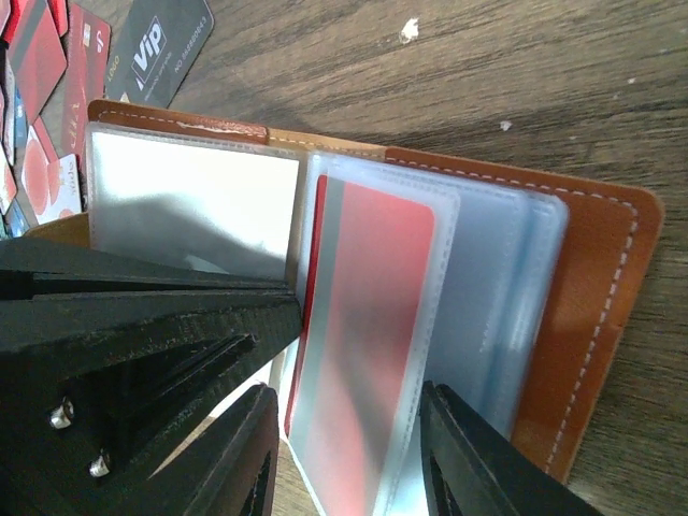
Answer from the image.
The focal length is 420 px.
<question>For the fingers to point straight at the red card located at [89, 32], how much horizontal and vertical travel is needed? [cm] Reply in plain English.</question>
<answer>The gripper is lined up with the red card located at [89, 32] once it moves 13.8 centimetres to the left and 8.7 centimetres up.</answer>
<question>What do the fingertips have to move, sideways, up/down and forward/back, to reach the credit card located at [161, 40]? [cm] Reply in plain English.</question>
<answer>To land the fingertips on the credit card located at [161, 40], translate the gripper 7.9 centimetres to the left, 8.1 centimetres up and 12.6 centimetres forward.</answer>
<question>Measured only along the gripper's pointing direction, how far away from the fingertips is the red card located at [89, 32]? [cm] Reply in plain English.</question>
<answer>Counting only the direction the gripper points, the red card located at [89, 32] is ahead of the jaw tips by 17.8 centimetres.</answer>
